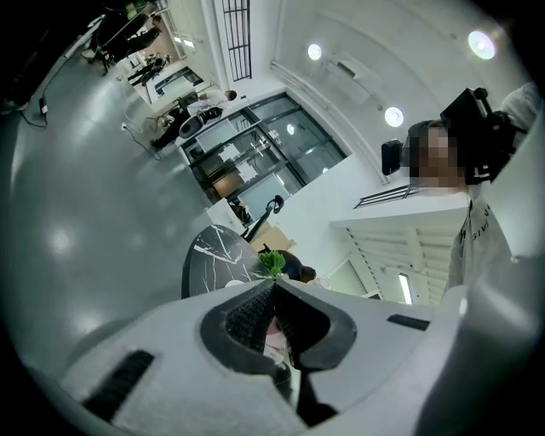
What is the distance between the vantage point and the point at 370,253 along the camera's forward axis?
2.833 meters

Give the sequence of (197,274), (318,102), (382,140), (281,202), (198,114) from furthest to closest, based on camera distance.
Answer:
(318,102), (382,140), (198,114), (281,202), (197,274)

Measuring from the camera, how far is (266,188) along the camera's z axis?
3.494 metres

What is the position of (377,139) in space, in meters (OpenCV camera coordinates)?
(3.027, -2.275, 2.790)

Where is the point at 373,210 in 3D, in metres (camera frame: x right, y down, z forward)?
(1.874, -0.124, 2.063)

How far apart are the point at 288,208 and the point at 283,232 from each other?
24.95 inches

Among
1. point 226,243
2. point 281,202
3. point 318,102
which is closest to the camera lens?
point 226,243

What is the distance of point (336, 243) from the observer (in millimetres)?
3227

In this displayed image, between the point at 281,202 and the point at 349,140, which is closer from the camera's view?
the point at 281,202

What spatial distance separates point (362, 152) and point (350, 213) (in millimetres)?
2166

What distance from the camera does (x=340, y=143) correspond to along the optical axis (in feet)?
11.621

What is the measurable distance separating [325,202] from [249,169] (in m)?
2.279

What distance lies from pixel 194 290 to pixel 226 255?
0.166 meters

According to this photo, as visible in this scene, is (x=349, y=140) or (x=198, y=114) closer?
(x=198, y=114)

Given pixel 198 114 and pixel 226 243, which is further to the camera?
pixel 198 114

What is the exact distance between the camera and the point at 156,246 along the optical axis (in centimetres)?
81.9

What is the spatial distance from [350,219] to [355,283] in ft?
7.543

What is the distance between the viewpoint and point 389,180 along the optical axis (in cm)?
298.0

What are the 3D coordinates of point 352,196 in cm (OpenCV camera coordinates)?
(221.9, -59.6, 328.5)

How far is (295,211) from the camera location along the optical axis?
3.214 m

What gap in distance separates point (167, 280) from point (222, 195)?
2.943 m

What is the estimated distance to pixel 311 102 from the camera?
133.58 inches

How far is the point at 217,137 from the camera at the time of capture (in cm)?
344.0
